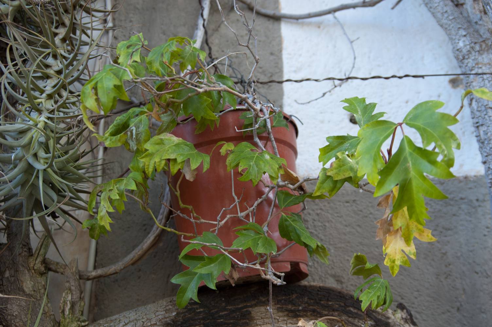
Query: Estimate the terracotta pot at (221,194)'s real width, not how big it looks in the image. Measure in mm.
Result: Approximately 200 millimetres.
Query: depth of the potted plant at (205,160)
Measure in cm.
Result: Its depth is about 92.1 centimetres.
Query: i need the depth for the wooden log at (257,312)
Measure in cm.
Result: 100.8 centimetres or so.
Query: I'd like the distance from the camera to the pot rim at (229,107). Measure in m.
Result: About 1.022 metres.
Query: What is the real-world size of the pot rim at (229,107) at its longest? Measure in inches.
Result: Around 7.6 inches, longest side.
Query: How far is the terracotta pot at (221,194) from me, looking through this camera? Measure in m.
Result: 0.996 metres or so.
